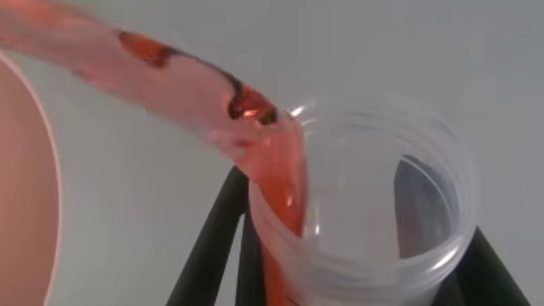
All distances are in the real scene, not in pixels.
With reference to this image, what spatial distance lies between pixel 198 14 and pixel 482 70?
6.07 inches

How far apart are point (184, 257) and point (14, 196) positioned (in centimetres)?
12.0

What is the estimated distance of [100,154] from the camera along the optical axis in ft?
1.000

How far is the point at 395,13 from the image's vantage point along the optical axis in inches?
10.40

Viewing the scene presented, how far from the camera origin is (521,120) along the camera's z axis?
28.1 centimetres

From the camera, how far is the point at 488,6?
260 mm

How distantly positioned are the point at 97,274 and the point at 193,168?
0.350 feet

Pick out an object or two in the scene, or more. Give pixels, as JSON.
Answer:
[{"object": "tube", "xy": [358, 267]}]

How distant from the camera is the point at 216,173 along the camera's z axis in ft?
1.000

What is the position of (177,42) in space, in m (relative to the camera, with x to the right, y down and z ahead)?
(-0.050, -0.058, 0.277)

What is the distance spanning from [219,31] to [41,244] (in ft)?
0.458

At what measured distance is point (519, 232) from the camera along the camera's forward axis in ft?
1.007

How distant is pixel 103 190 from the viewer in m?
0.314

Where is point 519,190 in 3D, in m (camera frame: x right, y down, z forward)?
(0.150, 0.022, 0.297)

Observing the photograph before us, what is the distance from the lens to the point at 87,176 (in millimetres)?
311

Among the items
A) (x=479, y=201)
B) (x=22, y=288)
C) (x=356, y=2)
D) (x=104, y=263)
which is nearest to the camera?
(x=22, y=288)

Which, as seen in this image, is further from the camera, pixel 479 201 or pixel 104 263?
pixel 104 263

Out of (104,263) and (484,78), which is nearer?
(484,78)
